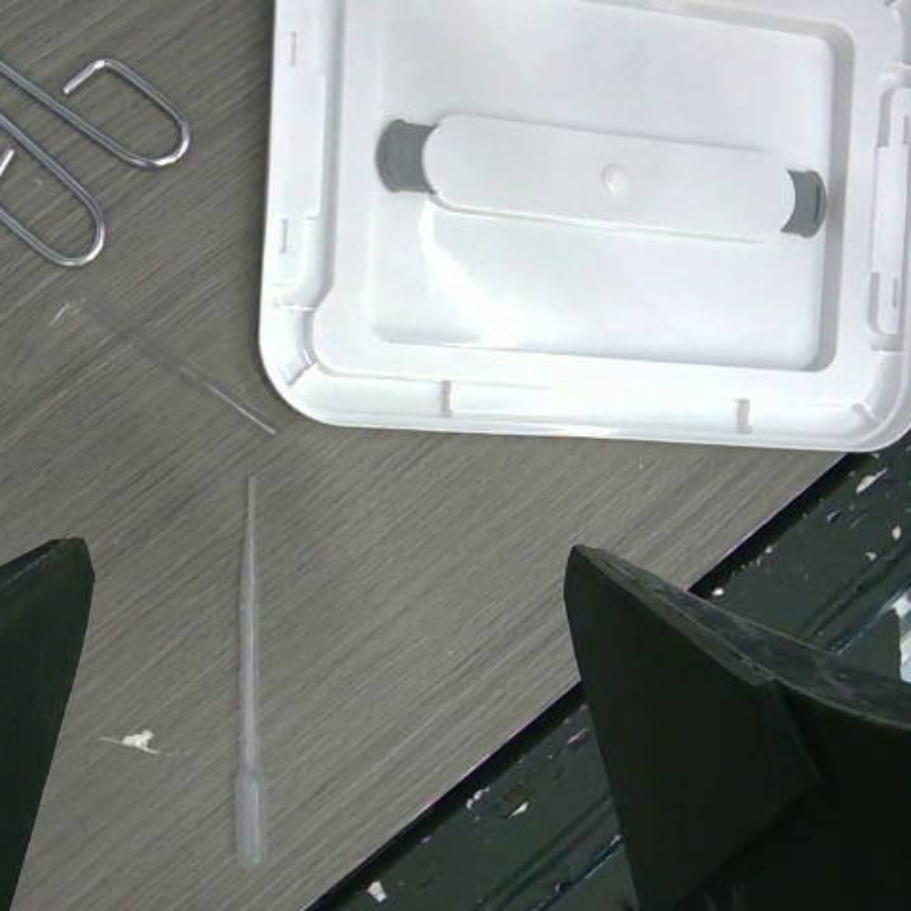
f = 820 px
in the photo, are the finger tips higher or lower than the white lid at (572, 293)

Lower

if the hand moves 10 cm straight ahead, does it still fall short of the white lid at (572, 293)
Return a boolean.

True

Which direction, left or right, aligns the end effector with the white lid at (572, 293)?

Right

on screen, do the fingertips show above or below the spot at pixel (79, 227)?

Below

